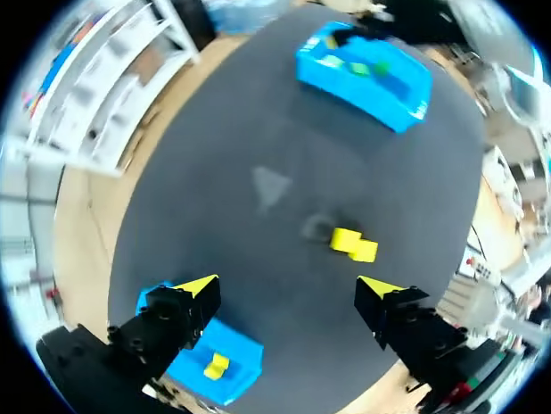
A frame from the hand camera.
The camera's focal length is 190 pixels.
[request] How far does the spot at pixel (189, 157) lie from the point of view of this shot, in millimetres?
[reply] Roughly 308 mm.
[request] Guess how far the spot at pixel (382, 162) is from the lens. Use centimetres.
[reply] Roughly 27.7 cm.
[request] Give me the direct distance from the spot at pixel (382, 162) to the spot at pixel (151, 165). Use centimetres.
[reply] Roughly 43.7 cm.
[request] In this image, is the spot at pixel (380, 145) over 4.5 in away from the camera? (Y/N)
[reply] Y.
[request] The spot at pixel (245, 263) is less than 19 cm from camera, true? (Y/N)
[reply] N.
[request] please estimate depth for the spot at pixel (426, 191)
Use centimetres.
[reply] Roughly 26.5 cm.
